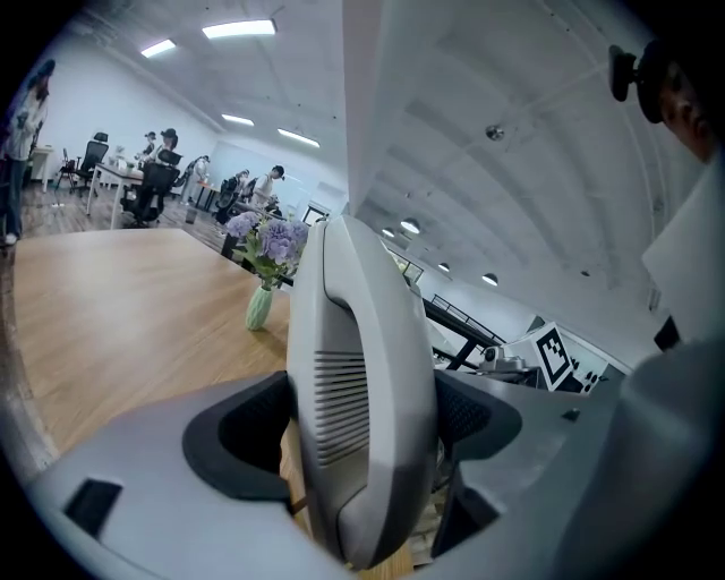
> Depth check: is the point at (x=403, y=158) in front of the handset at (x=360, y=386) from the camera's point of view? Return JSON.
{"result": false}
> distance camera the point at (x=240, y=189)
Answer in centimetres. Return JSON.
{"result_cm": 333.7}
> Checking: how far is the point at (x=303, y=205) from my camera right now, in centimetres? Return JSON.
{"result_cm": 449.6}
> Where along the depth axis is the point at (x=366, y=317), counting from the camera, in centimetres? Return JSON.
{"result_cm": 8.6}
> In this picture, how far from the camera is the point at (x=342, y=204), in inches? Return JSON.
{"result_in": 184.8}
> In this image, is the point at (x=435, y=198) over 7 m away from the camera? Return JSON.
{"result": false}
